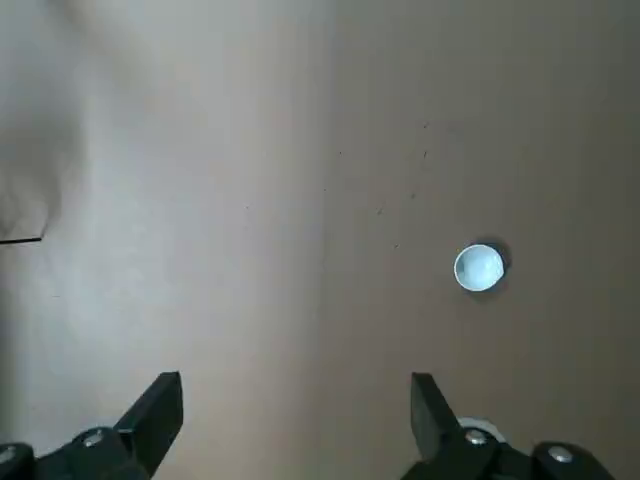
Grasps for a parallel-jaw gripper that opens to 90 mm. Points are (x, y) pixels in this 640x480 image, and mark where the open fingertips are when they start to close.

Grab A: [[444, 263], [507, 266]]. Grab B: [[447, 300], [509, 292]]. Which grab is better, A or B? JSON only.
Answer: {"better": "A", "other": "misses"}

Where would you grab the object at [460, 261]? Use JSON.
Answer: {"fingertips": [[456, 289], [494, 241]]}

